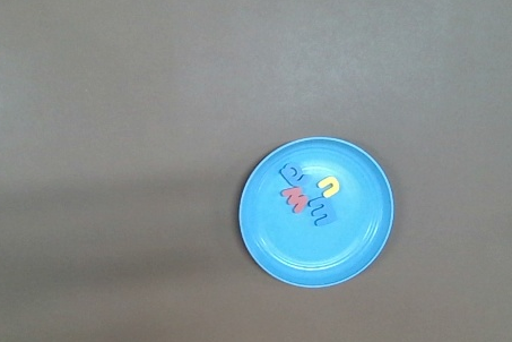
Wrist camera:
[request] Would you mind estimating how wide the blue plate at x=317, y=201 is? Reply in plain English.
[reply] The real width of the blue plate at x=317, y=201 is roughly 0.196 m.
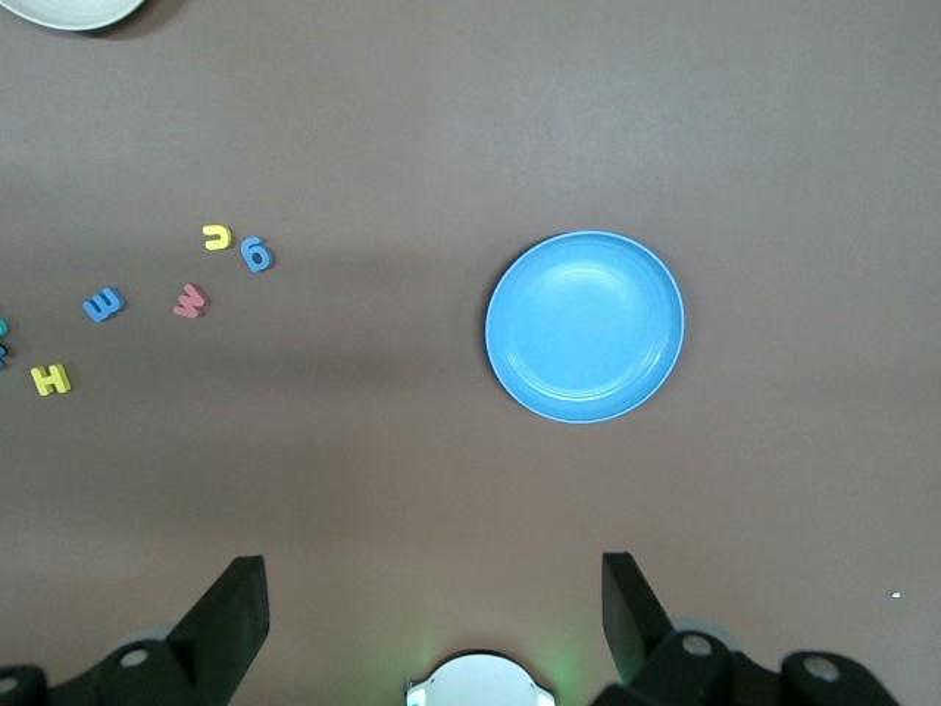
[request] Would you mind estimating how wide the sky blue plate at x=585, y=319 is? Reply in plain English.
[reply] The real width of the sky blue plate at x=585, y=319 is roughly 0.196 m.
